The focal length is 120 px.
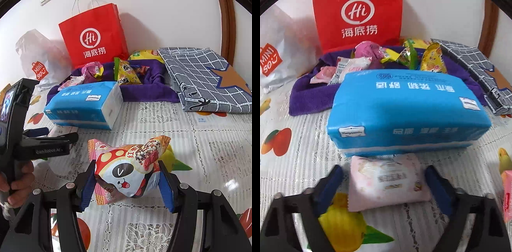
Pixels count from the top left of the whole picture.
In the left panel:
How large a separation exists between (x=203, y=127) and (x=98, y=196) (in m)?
0.196

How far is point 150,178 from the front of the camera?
3.32 inches

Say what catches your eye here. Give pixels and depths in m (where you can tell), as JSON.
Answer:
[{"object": "pink wafer packet", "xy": [103, 192]}, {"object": "folded grey checked cloth", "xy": [208, 77], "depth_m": 0.258}, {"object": "crumpled panda-print snack bag", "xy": [130, 170], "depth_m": 0.081}]

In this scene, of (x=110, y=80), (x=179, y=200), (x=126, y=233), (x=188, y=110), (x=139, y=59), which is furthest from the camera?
(x=139, y=59)

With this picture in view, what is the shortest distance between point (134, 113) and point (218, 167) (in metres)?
0.179

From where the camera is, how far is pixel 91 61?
412 mm

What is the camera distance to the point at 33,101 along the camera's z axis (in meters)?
0.411

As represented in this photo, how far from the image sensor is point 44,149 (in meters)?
0.125

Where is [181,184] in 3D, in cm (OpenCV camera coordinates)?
(3.9, 4.1, 7.1)

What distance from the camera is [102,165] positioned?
3.56 inches

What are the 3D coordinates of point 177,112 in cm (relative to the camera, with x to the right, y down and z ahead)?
(10.0, -2.7, 21.6)

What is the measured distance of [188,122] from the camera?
0.636ft

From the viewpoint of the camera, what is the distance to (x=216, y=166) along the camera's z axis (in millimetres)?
127

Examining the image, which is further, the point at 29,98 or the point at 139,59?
the point at 139,59

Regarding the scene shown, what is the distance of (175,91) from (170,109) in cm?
4.9

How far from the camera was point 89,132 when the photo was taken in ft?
0.714

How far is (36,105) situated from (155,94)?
1.443 feet

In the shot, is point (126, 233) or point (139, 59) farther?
point (139, 59)
